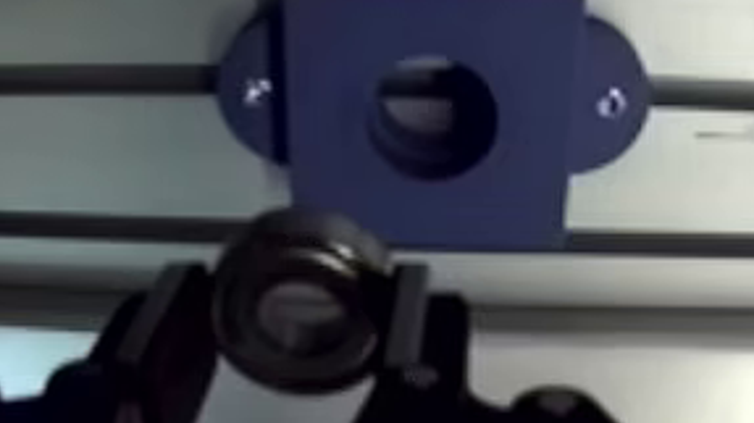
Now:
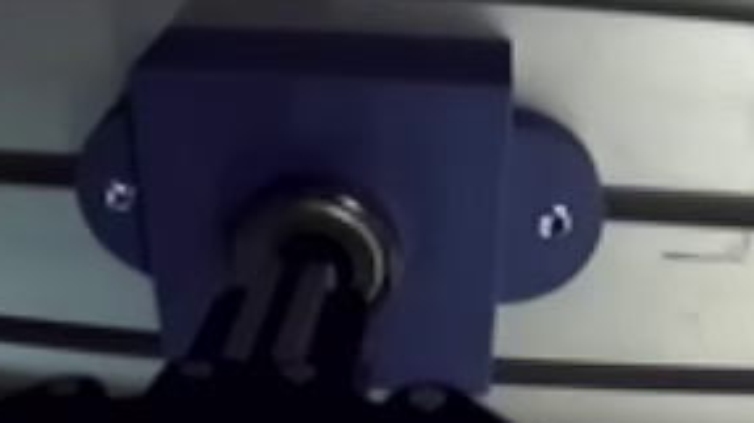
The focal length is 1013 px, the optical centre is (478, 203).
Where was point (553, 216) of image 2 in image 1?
[610, 98]
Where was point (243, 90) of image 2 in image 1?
out of view
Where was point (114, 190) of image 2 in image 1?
[254, 89]
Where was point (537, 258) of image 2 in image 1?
[598, 134]
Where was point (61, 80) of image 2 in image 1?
[203, 1]
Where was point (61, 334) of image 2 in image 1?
[185, 229]
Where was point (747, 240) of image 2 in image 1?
out of view
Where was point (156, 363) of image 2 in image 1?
hidden
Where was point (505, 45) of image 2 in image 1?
out of view
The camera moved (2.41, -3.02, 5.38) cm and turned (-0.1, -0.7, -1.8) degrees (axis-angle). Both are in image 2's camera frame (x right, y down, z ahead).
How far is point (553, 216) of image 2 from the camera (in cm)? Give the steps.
Same point in image 1: (610, 98)
Lens distortion: small
With the camera's turn undone = (610, 98) rotated by (0.1, 0.7, 1.8) degrees = (626, 100)
Parallax in y = 100 − 216 = -116 px
Pixels from centre = 100 − 203 = -103 px
Depth = (focal length × move down − pixels from centre × move ahead) / parallax = (1013 × (-3.02) − (-103) × 5.38) / (-116) = (-3059.26 − (-554.14)) / (-116) = -2505.12 / (-116) = 21.6 cm
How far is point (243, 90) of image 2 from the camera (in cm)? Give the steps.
Same point in image 1: out of view, so can't triangulate
Depth ≈ 18.8 cm
